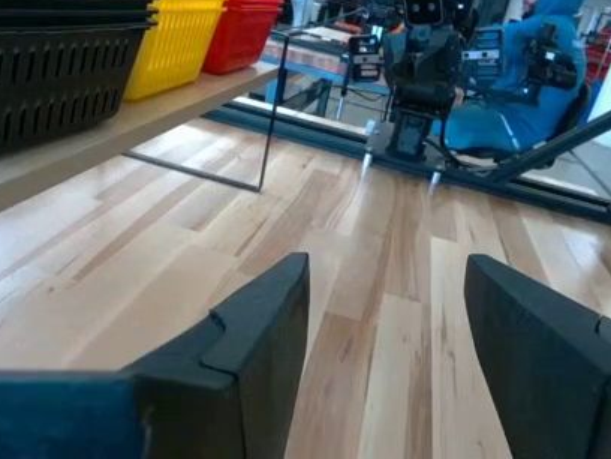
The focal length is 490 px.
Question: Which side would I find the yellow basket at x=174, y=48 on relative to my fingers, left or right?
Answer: left

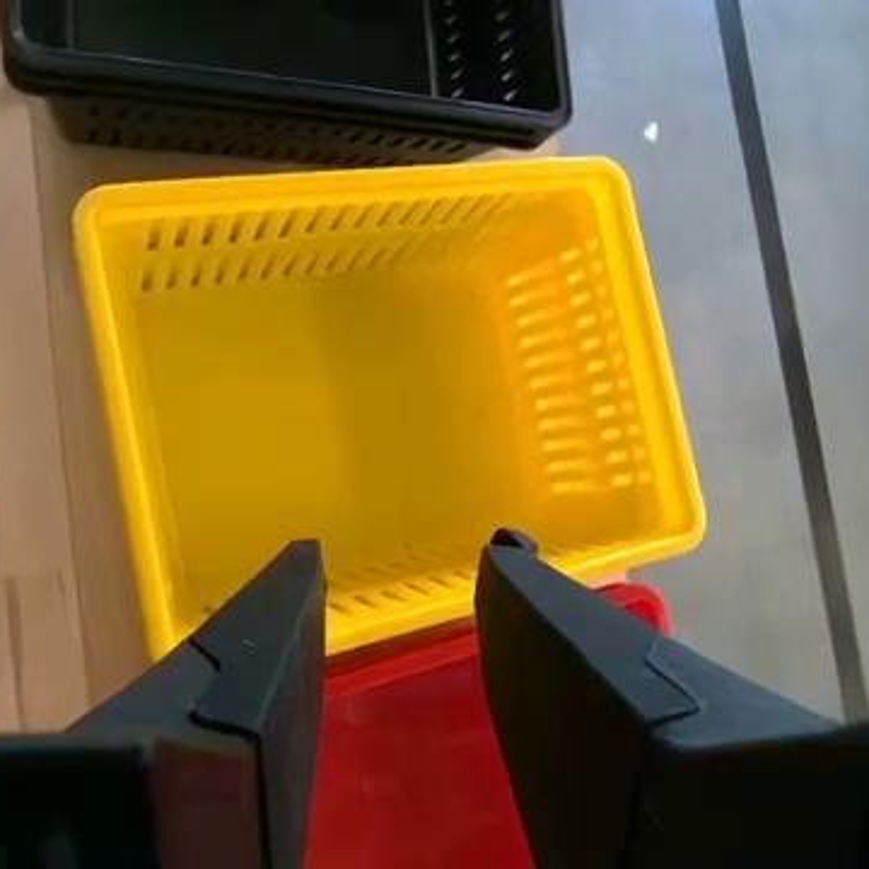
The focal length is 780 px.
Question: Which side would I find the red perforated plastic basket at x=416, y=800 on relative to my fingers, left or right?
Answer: right

